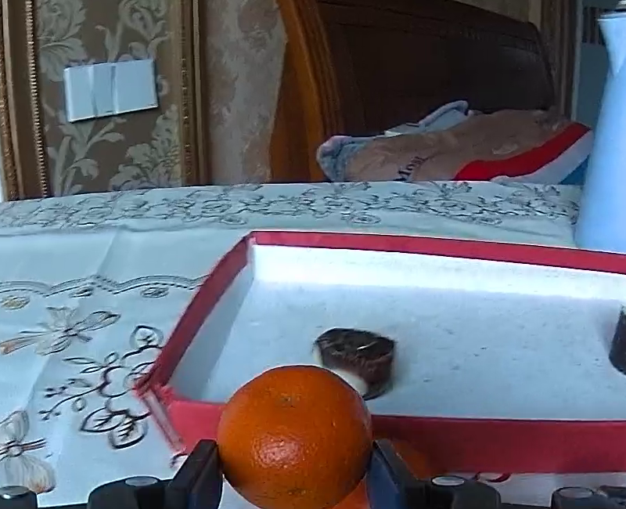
Input: Order the surface at (406,357) and the surface at (600,82) by distance to the camera: which is closest?
Output: the surface at (406,357)
Input: Based on this photo, what's the distance between the surface at (600,82) and the surface at (389,328), in cm?
Output: approximately 367.5 cm
Input: So how far away from us is the surface at (389,328) in this picture, in cm?
Output: approximately 34.0 cm
Input: depth of the surface at (104,12)
(in cm)
Output: approximately 88.1 cm
Input: Guess how far the surface at (331,434) is from the lens. (in cm)
Output: approximately 13.9 cm
